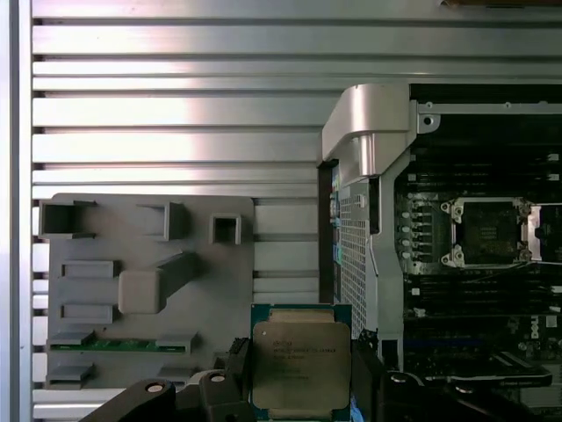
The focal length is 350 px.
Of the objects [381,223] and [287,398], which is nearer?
[287,398]

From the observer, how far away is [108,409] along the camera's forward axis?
92 millimetres

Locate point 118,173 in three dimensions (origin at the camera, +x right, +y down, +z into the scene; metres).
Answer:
(-0.176, -0.046, 0.379)

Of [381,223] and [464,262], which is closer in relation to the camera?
[381,223]

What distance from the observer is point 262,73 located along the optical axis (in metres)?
0.380

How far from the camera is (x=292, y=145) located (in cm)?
38.1

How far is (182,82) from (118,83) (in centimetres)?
7.1

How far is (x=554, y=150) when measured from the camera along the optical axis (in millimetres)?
358

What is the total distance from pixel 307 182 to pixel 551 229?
10.43 inches

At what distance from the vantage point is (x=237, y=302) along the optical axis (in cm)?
37.5

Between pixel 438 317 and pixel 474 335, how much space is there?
46 mm

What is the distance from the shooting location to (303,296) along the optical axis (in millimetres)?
381

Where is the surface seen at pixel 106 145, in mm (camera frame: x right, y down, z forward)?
(-189, -77, 378)

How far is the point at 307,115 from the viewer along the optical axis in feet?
1.249

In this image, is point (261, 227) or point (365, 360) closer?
point (365, 360)

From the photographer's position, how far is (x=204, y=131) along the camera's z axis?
380 millimetres

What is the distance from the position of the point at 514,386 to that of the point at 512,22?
0.382 meters

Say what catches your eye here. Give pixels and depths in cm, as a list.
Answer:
- cpu (300, 364): 15.1 cm
